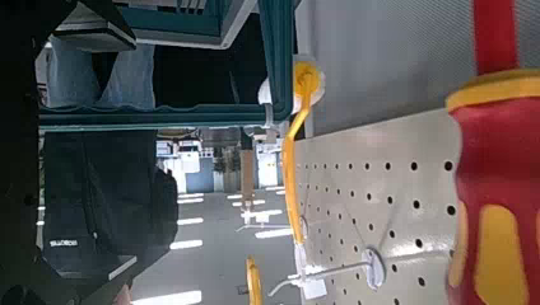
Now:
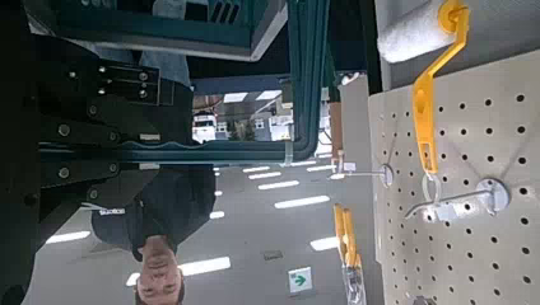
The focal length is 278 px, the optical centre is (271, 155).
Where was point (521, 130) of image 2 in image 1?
[390, 200]
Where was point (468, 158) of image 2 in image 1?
[356, 222]
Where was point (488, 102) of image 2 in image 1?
[367, 166]
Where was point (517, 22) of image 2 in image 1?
[395, 85]
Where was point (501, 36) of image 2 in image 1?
[385, 96]
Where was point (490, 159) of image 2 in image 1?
[371, 227]
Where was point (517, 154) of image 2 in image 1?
[388, 226]
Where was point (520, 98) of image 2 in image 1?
[387, 166]
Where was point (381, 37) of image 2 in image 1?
[260, 91]
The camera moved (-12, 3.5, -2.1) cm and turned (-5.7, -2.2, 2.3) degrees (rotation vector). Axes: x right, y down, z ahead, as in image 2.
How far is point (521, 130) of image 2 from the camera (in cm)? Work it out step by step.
In image 1: (390, 200)
Lens distortion: small
With the camera's turn undone = (390, 200) rotated by (5.7, 2.2, -2.3) degrees = (403, 167)
Parallax in x = 403 - 521 = -118 px
Pixels from centre = 403 - 271 = 132 px
Depth = (focal length * move right - pixels from centre * move ahead) / parallax = (278 * (-12) - 132 * (-2.1)) / (-118) = (-3336 - (-277.2)) / (-118) = -3058.8 / (-118) = 25.9 cm
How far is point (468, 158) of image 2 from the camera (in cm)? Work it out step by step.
In image 1: (356, 222)
Lens distortion: small
With the camera's turn undone = (356, 222) rotated by (5.7, 2.2, -2.3) degrees = (368, 190)
Parallax in x = 368 - 468 = -100 px
Pixels from centre = 368 - 271 = 97 px
Depth = (focal length * move right - pixels from centre * move ahead) / parallax = (278 * (-12) - 97 * (-2.1)) / (-100) = (-3336 - (-203.7)) / (-100) = -3132.3 / (-100) = 31.3 cm
